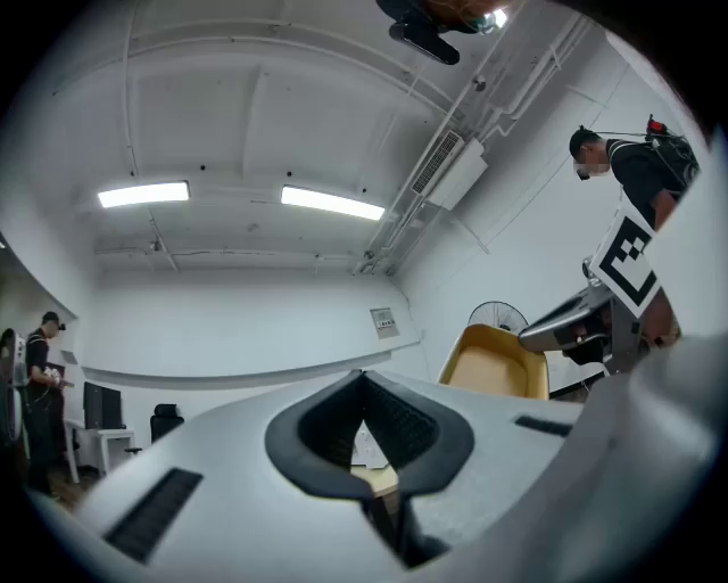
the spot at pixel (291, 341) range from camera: 2.3 m
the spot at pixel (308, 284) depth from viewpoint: 2.9 m
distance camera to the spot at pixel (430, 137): 1.9 m
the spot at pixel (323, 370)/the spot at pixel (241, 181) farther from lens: The spot at pixel (323, 370)
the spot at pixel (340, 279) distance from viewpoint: 3.3 m
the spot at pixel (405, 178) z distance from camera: 2.4 m
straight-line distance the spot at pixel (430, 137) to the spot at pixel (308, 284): 3.0 m
